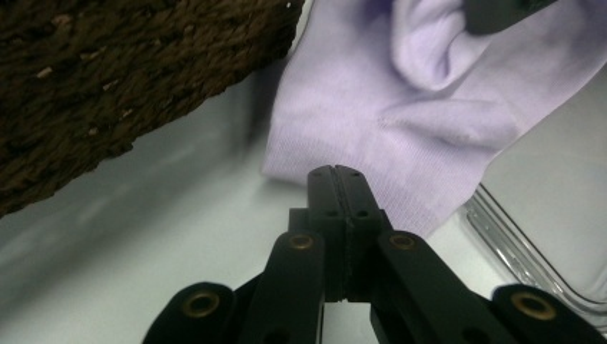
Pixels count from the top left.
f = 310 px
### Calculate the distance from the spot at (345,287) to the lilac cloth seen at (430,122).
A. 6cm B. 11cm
A. 6cm

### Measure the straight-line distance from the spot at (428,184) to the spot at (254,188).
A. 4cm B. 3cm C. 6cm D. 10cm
C. 6cm

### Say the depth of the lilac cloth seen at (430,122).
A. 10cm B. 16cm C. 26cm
A. 10cm

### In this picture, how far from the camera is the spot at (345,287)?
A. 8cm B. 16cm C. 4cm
A. 8cm

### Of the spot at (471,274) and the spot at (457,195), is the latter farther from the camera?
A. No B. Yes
A. No

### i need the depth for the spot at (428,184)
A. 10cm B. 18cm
A. 10cm

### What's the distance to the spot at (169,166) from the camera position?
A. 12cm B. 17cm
A. 12cm

